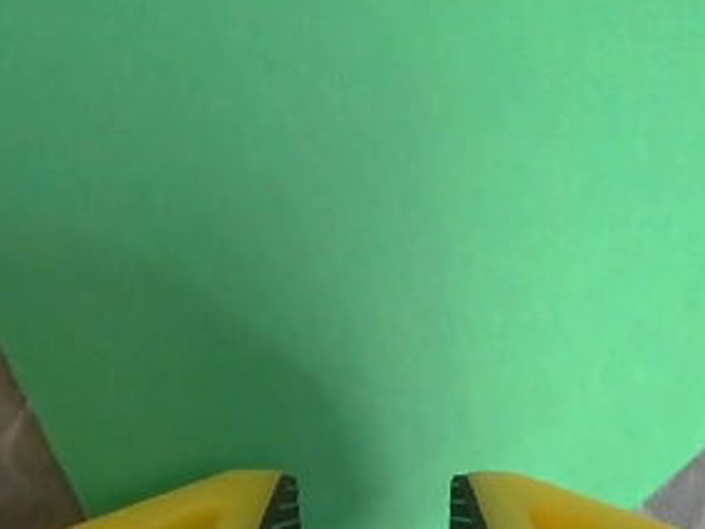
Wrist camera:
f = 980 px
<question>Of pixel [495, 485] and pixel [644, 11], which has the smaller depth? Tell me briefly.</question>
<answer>Pixel [495, 485].</answer>
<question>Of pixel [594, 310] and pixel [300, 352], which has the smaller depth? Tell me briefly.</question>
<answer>Pixel [300, 352].</answer>
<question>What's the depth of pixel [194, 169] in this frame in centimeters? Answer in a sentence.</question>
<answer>That's 8cm.</answer>
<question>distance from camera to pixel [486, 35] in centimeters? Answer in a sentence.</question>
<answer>Pixel [486, 35] sits about 10cm away.</answer>
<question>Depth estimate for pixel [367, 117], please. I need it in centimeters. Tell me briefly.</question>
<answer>Around 9cm.</answer>
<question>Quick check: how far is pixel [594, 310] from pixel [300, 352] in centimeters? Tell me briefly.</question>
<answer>roughly 4cm</answer>
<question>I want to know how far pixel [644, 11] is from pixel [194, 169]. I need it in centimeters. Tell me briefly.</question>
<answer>About 6cm apart.</answer>
